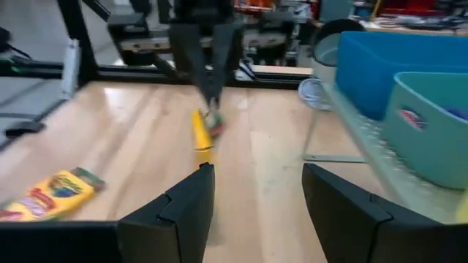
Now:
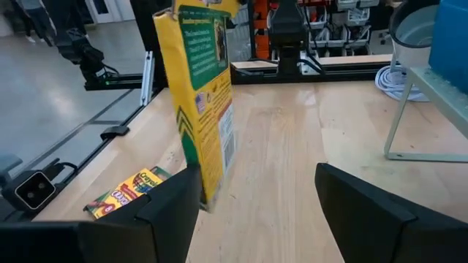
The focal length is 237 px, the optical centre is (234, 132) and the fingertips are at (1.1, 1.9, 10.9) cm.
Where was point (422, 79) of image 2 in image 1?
[329, 93]
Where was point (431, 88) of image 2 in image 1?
[335, 101]
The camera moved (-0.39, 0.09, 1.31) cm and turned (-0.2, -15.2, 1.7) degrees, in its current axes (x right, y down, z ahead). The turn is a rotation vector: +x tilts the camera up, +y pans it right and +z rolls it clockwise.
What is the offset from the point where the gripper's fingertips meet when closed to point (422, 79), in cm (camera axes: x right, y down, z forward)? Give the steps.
In image 1: (329, 93)
Lens distortion: small, but the shift is too small to rely on once the turn is undone
Estimated depth ≈ 26.1 cm
Right of the camera ≈ 20.9 cm
Down from the camera ≈ -6.0 cm
From the fingertips = (right, down, depth) - fingertips = (20.9, -6.0, 26.1) - (1.1, 1.9, 10.9) = (19.8, -7.9, 15.2) cm
Is that point where the fingertips would close? no
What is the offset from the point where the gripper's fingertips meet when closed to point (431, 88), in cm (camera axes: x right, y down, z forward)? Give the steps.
In image 1: (335, 101)
Lens distortion: small, but the shift is too small to rely on once the turn is undone
Estimated depth ≈ 24.2 cm
Right of the camera ≈ 20.4 cm
Down from the camera ≈ -4.6 cm
From the fingertips = (right, down, depth) - fingertips = (20.4, -4.6, 24.2) - (1.1, 1.9, 10.9) = (19.3, -6.5, 13.3) cm
Is that point where the fingertips would close? no
